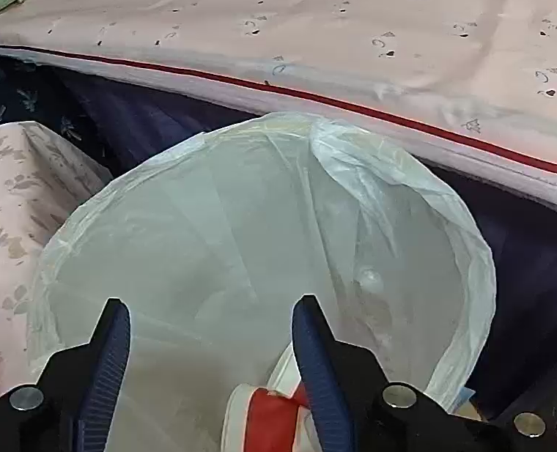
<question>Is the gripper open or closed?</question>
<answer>Open</answer>
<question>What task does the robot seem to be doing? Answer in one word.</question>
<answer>Disposal</answer>
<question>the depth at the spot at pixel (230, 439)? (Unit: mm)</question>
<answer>~356 millimetres</answer>
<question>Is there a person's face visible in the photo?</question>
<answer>No</answer>
